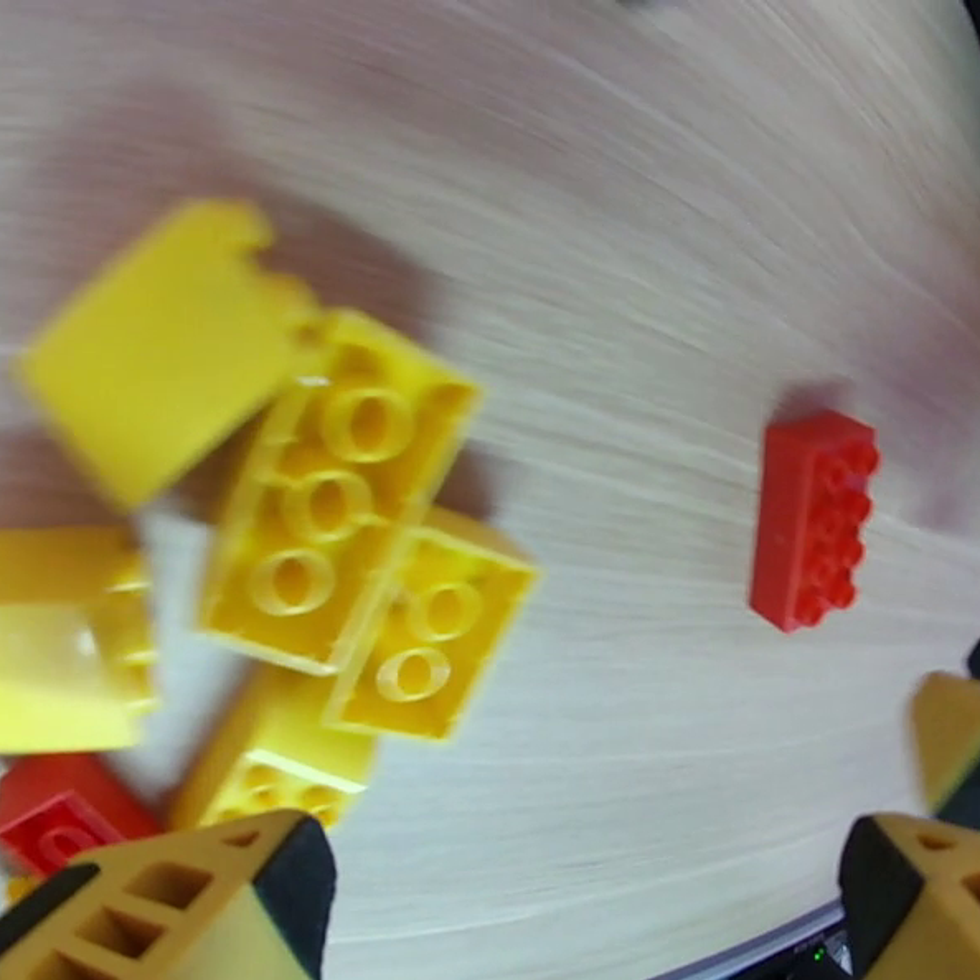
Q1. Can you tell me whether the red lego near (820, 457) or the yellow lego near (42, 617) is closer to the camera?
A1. the yellow lego

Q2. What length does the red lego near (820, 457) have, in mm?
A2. approx. 68 mm

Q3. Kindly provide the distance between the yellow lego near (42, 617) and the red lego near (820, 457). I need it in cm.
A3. approx. 18.9 cm

